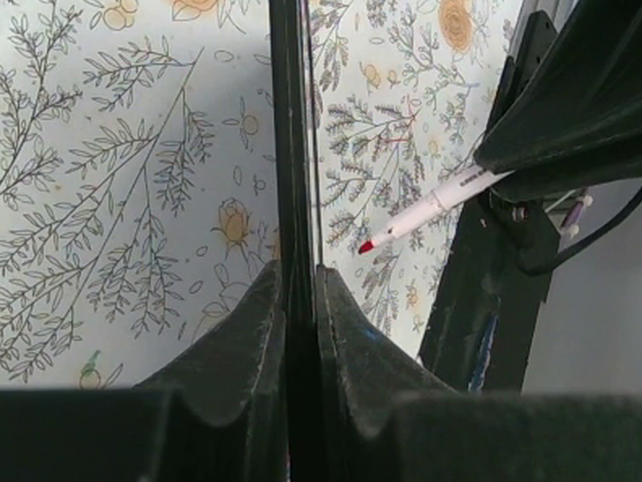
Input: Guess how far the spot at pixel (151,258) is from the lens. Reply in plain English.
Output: That's 25.4 centimetres.
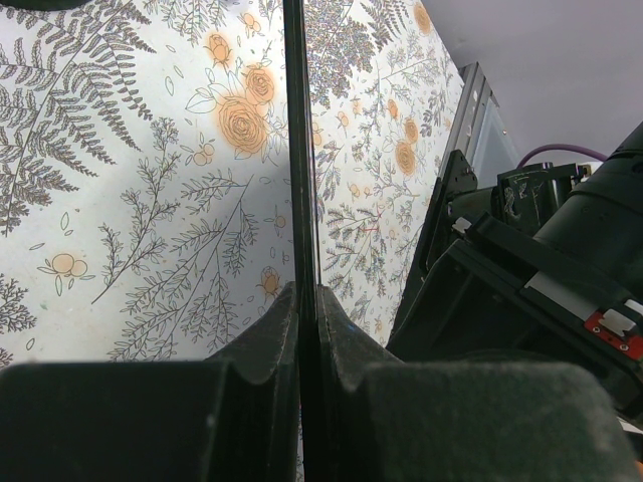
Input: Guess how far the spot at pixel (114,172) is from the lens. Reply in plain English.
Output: That's 22.2 centimetres.
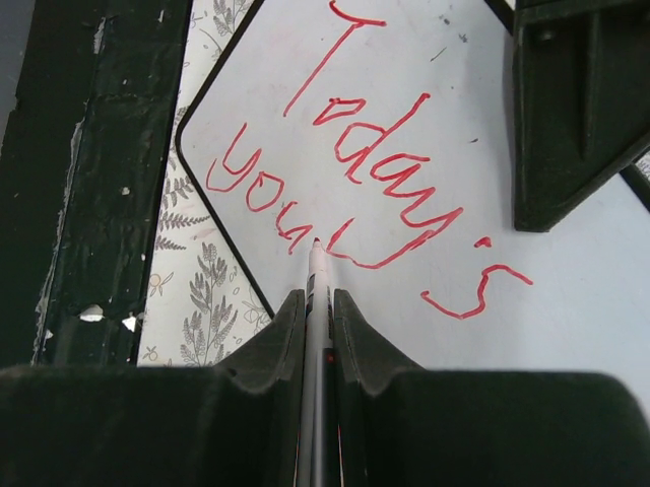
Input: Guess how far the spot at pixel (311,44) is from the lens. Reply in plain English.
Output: That's 20.7 centimetres.
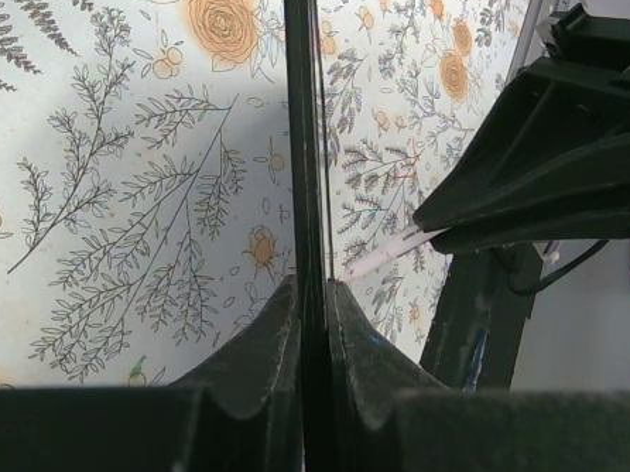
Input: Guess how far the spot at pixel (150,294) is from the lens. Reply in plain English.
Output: That's 24.3 centimetres.
